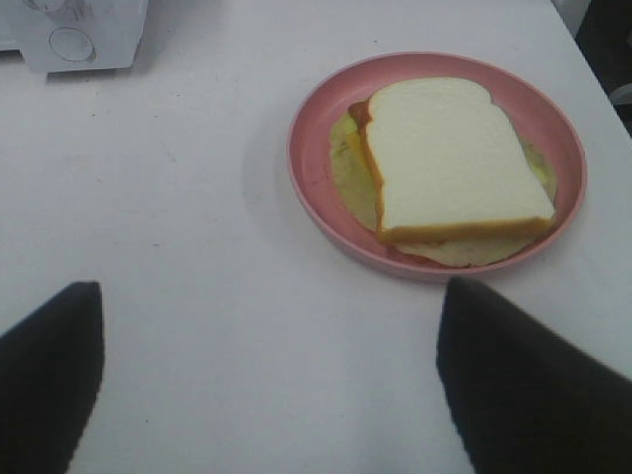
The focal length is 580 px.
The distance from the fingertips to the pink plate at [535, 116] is 394mm.
